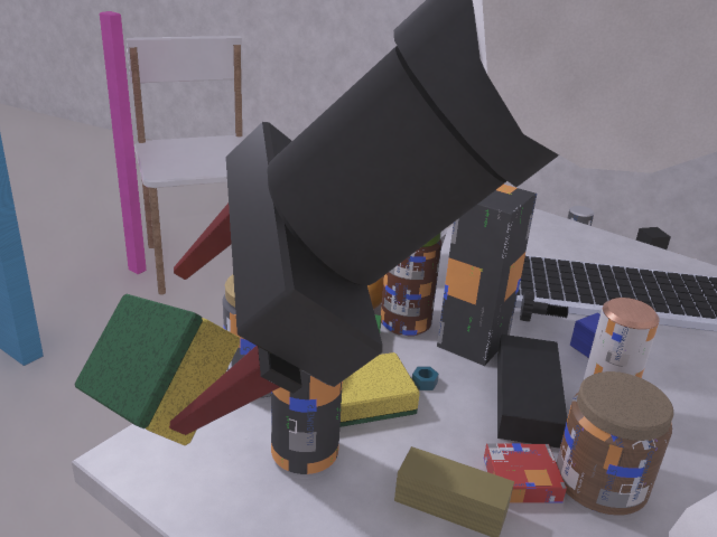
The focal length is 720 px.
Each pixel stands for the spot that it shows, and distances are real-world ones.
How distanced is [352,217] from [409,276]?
21.98 inches

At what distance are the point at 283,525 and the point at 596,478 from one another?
0.901 ft

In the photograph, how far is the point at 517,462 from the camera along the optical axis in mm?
675

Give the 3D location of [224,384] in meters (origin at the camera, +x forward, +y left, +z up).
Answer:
(0.296, 0.055, -0.048)

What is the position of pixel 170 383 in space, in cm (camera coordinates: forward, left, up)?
(32.3, 8.4, -5.2)

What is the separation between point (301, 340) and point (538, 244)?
2.940ft

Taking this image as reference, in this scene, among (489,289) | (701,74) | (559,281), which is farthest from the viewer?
(559,281)

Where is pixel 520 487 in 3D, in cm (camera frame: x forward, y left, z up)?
(64.8, -14.5, -19.6)

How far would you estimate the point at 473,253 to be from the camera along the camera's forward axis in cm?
78.5

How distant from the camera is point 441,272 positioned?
3.363 ft

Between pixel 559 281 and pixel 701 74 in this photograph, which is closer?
pixel 701 74

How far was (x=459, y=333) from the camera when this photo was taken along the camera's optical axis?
2.748 feet

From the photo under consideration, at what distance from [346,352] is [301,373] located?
1.076 feet

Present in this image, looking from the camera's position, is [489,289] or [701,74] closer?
[701,74]

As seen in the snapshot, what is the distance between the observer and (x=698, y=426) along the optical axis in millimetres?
766

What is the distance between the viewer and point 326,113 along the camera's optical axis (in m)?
0.29

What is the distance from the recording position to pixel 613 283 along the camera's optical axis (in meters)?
0.99

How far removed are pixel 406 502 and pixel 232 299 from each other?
0.25 m

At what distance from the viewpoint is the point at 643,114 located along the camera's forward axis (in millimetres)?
233

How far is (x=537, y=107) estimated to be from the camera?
0.23 meters

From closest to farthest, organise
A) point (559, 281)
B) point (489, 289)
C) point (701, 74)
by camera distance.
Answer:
point (701, 74), point (489, 289), point (559, 281)

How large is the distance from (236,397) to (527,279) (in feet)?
2.44
